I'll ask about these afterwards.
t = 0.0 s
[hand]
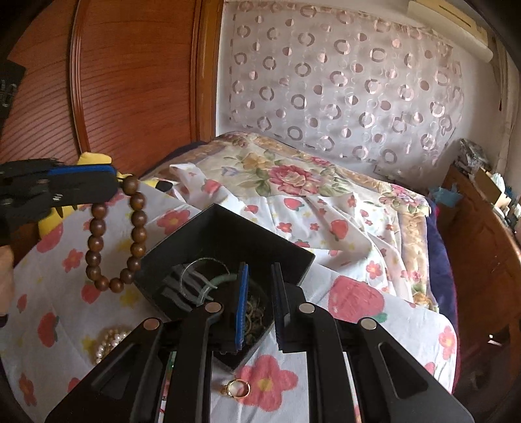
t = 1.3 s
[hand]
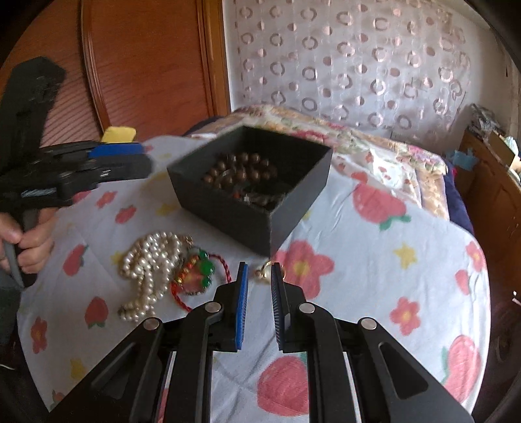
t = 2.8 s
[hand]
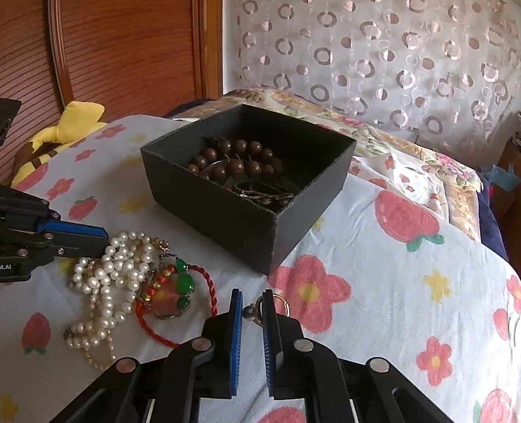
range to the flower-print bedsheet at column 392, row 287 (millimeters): 155
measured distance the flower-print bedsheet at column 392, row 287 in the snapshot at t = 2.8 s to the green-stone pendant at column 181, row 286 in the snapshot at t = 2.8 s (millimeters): 149
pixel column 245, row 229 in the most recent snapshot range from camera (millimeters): 141
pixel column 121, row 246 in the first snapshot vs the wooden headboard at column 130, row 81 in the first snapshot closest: pixel column 121, row 246 in the first snapshot
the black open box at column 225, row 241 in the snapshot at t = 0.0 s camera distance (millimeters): 237
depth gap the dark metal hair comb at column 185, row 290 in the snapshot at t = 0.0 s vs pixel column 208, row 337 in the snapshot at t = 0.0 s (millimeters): 124
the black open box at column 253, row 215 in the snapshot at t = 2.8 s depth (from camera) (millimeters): 129
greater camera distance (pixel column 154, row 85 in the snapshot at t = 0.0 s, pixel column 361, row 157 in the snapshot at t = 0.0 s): pixel column 361, row 157 in the snapshot at t = 0.0 s
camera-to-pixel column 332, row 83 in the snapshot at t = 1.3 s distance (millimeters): 1431
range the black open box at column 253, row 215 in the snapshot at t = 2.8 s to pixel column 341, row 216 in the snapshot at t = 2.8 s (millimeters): 108
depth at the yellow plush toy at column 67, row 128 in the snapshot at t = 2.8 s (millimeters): 481
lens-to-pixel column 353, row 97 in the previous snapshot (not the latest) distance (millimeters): 1432
